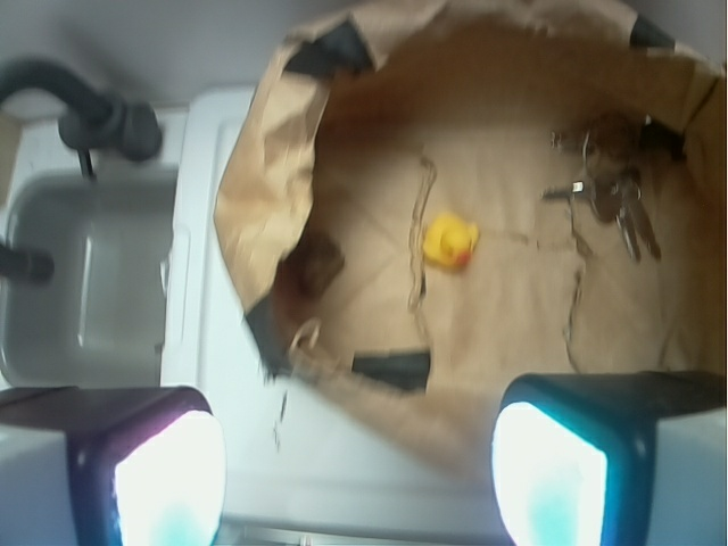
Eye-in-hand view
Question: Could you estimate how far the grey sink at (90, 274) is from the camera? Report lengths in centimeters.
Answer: 35.1 cm.

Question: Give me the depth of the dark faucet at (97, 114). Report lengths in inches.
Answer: 10.1 in.

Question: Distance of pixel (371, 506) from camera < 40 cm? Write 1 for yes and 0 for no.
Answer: 1

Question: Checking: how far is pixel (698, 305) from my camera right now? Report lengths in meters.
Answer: 0.209 m.

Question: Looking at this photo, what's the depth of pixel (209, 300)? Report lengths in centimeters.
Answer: 26.3 cm.

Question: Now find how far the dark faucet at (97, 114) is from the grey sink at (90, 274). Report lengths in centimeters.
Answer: 16.4 cm.

